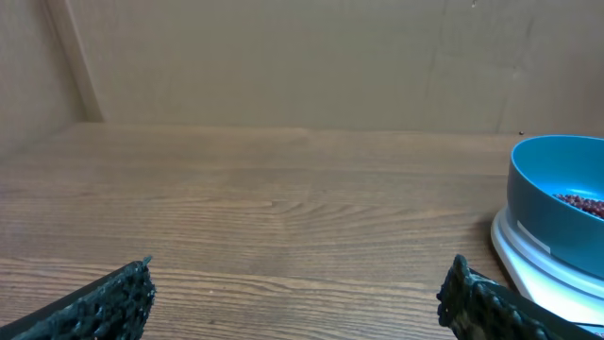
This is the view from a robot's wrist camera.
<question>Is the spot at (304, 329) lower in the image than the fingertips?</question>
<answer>Yes.</answer>
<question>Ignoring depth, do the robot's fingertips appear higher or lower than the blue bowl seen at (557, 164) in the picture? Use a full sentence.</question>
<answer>In the picture, the robot's fingertips appear lower than the blue bowl seen at (557, 164).</answer>
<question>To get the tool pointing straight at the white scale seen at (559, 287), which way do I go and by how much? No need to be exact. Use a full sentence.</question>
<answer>Lining up the fingers on the white scale seen at (559, 287) means moving them 0.22m right and 0.13m down.</answer>
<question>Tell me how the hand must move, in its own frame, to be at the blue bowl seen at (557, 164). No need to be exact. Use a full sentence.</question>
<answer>Using the gripper's own axes, the move from the fingertips to the blue bowl seen at (557, 164) is 0.28m right, 0.07m down and 0.23m forward.</answer>
